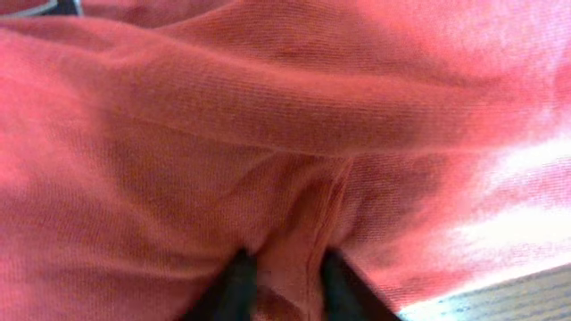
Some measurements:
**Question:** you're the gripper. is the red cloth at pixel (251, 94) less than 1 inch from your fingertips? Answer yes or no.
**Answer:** No

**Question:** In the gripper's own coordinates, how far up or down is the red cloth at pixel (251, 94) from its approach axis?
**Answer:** Up: 54 mm

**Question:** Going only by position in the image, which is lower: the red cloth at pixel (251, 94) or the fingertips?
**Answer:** The fingertips

